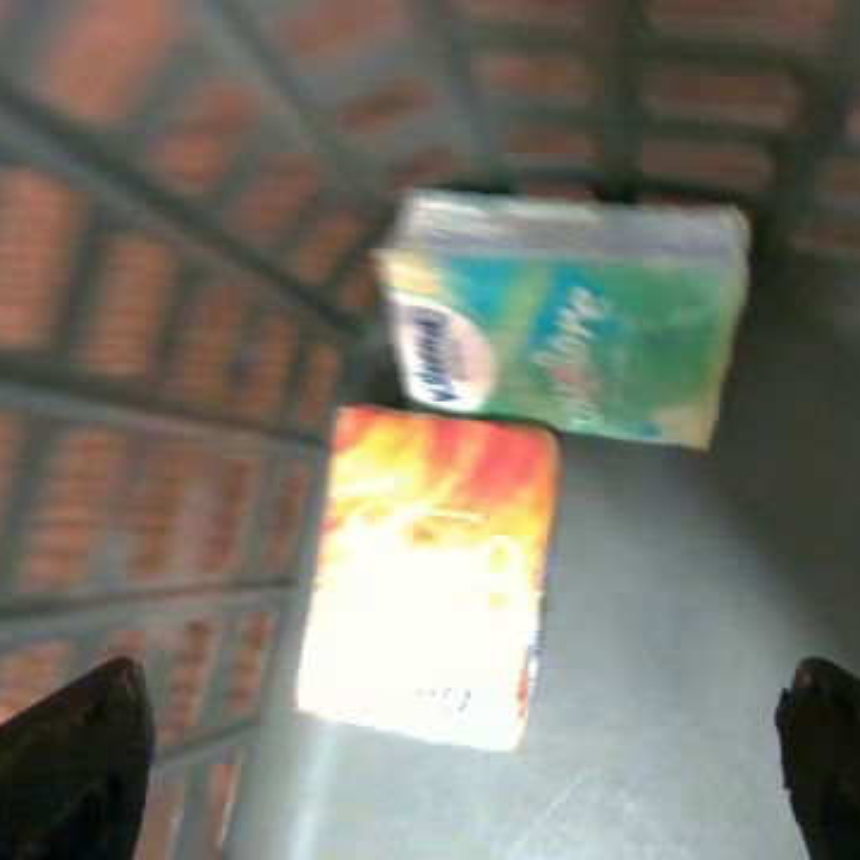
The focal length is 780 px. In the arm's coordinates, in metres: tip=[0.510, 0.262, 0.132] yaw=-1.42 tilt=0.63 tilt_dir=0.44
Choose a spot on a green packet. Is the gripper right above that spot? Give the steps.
Green packet: at (564, 302)
Going straight down, the gripper lands at: (526, 631)
Gap right in the picture ≈ 0.011 m
Gap up in the picture ≈ 0.068 m
Picture right, in the arm's axes = (cos(yaw), sin(yaw)) = (cos(-1.42), sin(-1.42)) = (0.150, -0.989)
Picture up, in the arm's axes = (-sin(yaw), cos(yaw)) = (0.989, 0.150)
Move = gap right × picture right + gap up × picture up = 0.011 × (0.150, -0.989) + 0.068 × (0.989, 0.150) = (0.069, -0.001) m
Goal = tip + move = (0.510, 0.262) + (0.069, -0.001) = (0.579, 0.261) m
Length of the move = √(0.069² + (-0.001)²) = 0.069 m
Lined up (within 0.02 m)? 0.069 ≥ 0.02, so no
